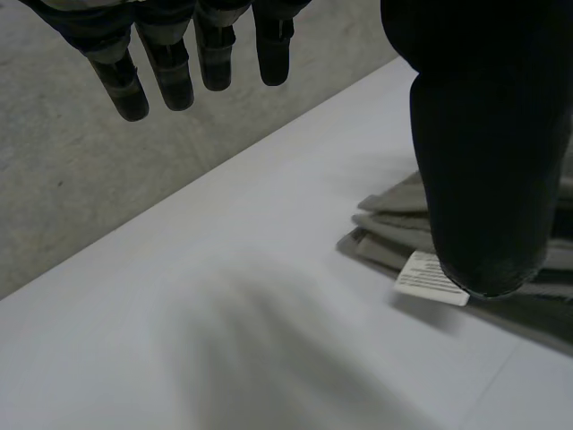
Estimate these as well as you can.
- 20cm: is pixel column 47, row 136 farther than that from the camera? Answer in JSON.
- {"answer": true}
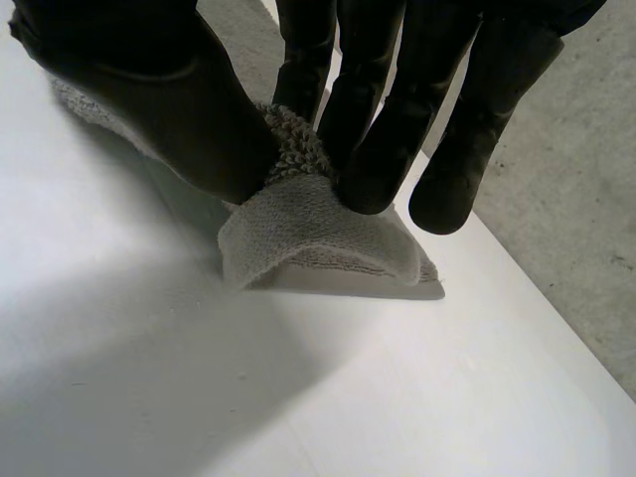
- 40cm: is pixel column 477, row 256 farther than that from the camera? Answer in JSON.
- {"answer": true}
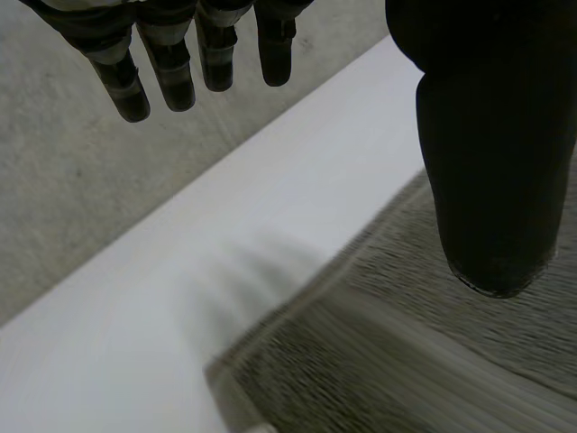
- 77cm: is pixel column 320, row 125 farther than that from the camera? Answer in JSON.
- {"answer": false}
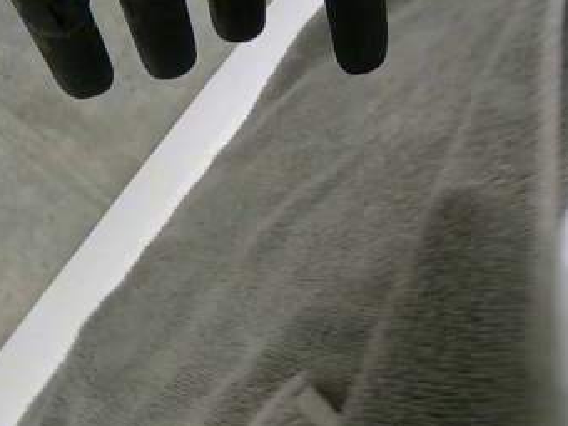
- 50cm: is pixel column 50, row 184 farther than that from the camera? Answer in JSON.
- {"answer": true}
